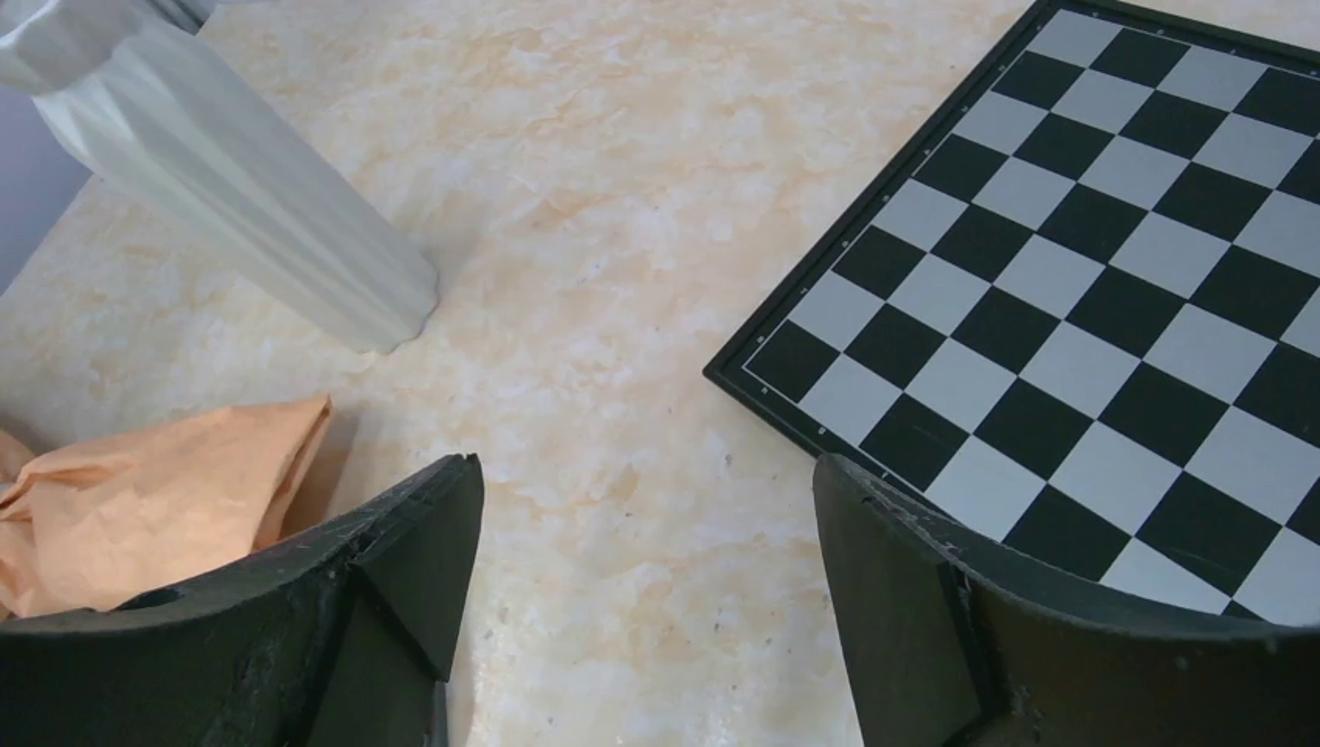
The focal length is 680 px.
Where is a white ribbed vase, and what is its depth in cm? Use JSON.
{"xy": [148, 108], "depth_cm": 28.7}
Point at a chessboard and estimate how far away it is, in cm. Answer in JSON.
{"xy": [1032, 338], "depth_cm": 31.0}
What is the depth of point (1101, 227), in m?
0.32
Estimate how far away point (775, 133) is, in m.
0.44
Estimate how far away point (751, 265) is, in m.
0.40
